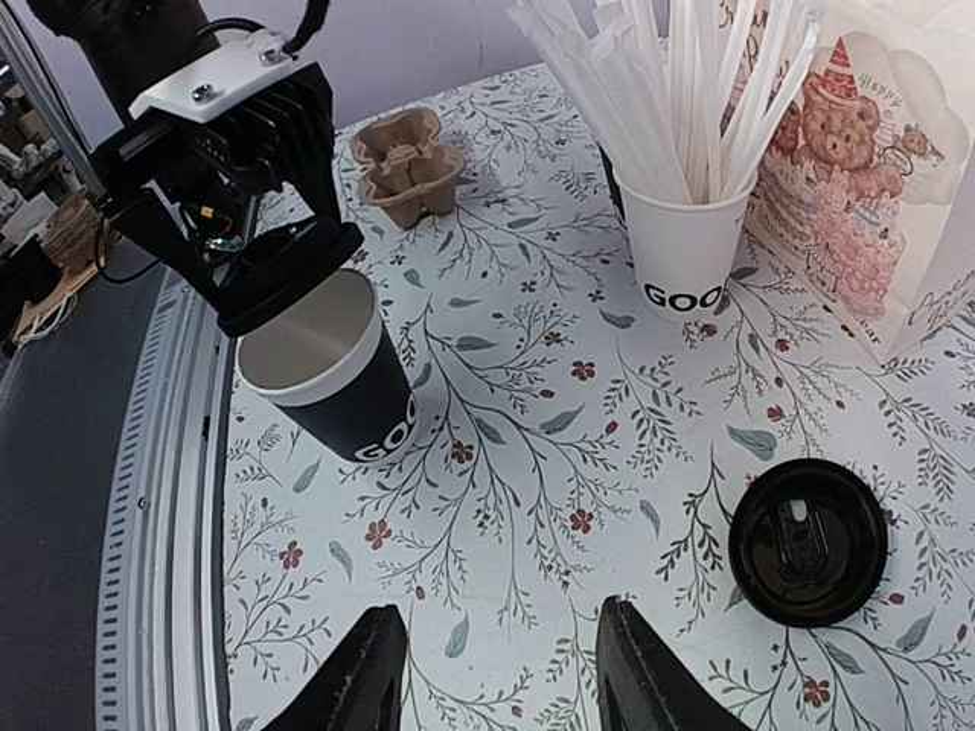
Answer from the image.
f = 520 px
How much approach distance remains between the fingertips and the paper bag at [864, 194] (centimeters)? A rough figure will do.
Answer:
19 cm
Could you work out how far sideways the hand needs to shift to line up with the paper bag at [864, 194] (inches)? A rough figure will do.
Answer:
8 in to the right
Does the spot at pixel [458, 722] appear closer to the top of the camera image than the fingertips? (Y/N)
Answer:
N
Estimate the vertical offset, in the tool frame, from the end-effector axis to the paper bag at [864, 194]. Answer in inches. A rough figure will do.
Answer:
3 in up
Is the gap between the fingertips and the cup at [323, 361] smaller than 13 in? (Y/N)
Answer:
Y
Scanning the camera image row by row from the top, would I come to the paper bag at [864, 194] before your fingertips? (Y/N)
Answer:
Y
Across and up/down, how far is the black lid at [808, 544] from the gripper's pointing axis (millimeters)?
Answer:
168 mm to the right, then 98 mm down
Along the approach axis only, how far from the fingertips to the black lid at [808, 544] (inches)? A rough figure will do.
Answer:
4 in
